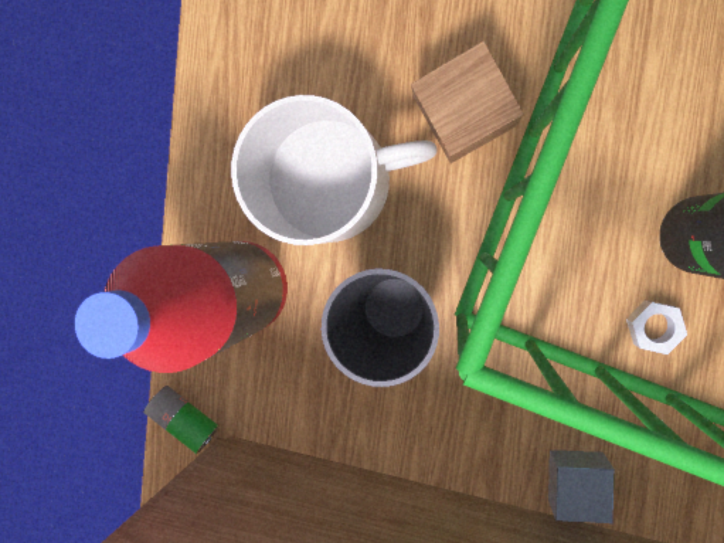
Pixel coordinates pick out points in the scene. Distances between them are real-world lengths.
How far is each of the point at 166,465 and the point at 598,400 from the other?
32.8 cm

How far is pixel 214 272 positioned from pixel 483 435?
24.2 centimetres

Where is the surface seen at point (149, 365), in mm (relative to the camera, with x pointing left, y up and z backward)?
(112, -49, -367)

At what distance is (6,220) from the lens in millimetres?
1295

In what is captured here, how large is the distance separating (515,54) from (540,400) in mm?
281

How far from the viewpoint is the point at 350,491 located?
470mm

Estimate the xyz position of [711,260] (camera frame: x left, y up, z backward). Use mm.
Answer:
(-196, 6, -387)

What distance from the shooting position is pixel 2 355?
4.307 ft

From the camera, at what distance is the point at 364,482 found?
49.0cm

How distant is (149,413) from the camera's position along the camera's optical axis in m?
0.509

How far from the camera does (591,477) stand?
0.458m

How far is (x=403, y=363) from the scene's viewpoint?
428mm

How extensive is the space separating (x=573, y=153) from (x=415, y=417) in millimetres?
219

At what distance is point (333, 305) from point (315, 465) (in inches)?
6.03

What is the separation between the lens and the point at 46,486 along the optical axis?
131.8 centimetres

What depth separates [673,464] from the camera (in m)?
0.291

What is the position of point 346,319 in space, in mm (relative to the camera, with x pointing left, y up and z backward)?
(10, -31, -450)
